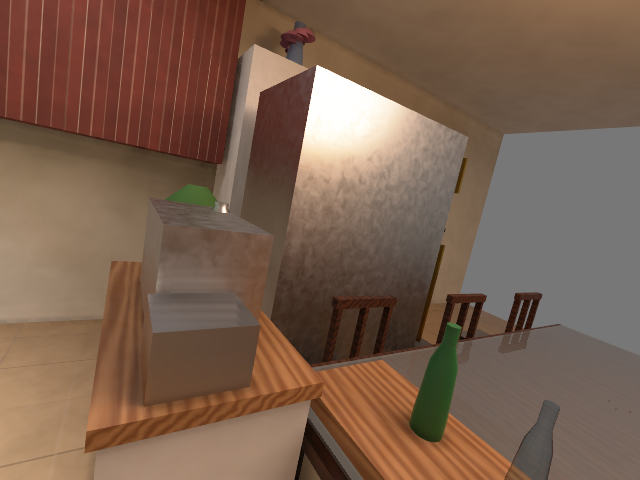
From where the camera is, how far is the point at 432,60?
339.3cm

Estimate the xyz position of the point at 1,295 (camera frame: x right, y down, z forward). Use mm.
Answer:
(-2534, 441, 2431)

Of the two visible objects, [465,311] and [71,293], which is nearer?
[465,311]

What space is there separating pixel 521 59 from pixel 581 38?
0.525 m

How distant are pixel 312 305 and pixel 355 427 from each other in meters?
0.945

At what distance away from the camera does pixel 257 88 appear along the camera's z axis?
2389 millimetres

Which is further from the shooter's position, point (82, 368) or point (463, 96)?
point (463, 96)

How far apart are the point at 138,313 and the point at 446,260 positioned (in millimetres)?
5215

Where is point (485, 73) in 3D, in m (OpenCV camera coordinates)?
(1.866, -1.878, 3.446)

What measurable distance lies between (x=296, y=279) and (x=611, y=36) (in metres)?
3.182

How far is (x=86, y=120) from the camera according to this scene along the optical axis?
207.7 cm

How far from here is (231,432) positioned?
80.6 cm

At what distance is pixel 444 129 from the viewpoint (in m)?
2.048

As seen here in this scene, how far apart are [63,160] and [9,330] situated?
1.405 m

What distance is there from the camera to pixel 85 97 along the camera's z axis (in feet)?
6.718

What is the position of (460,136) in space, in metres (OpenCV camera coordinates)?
(0.988, -0.728, 2.149)

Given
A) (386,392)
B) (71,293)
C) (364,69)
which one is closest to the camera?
(386,392)

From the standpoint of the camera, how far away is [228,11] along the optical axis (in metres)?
2.368

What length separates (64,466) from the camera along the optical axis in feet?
4.838

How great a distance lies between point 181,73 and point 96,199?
129.2 centimetres

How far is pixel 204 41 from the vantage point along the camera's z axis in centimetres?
233.1

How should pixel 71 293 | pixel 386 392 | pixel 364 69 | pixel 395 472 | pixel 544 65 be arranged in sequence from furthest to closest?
1. pixel 364 69
2. pixel 544 65
3. pixel 71 293
4. pixel 386 392
5. pixel 395 472
